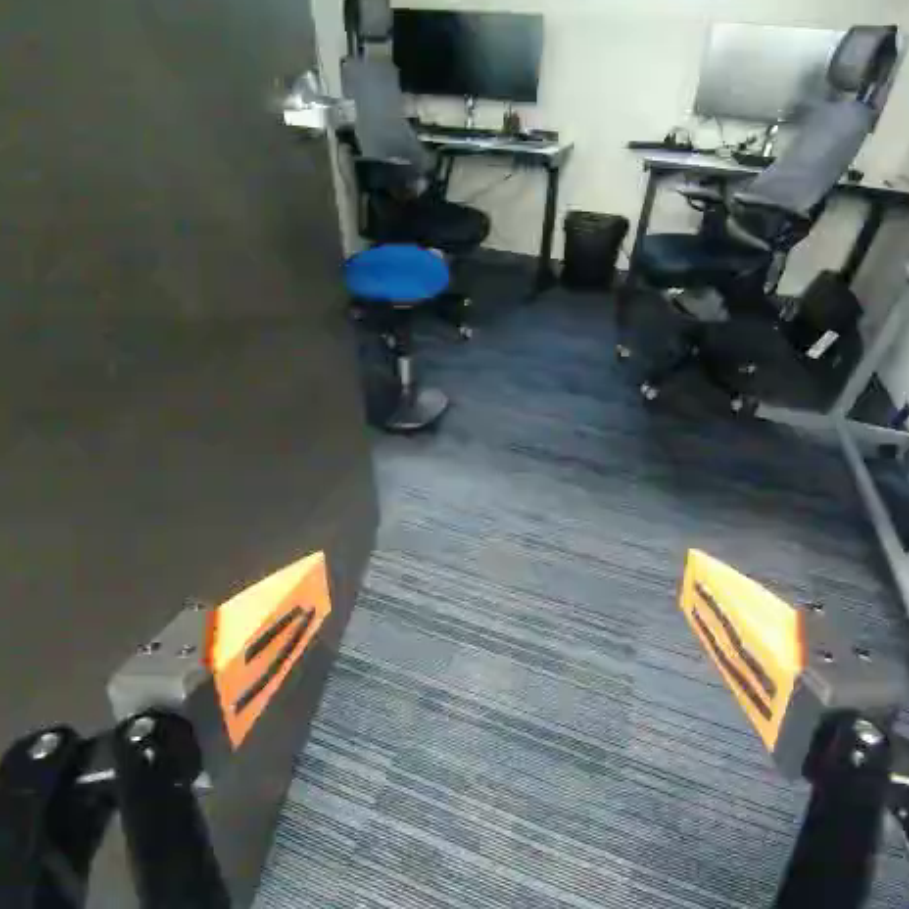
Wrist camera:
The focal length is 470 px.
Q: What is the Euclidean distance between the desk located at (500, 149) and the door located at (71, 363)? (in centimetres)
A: About 240.4 centimetres apart.
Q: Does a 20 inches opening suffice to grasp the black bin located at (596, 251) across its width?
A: yes
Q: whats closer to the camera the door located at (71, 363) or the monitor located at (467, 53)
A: Going with the door.
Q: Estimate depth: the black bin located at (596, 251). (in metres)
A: About 2.758 metres.
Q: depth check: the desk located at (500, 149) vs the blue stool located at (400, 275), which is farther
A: That would be the desk.
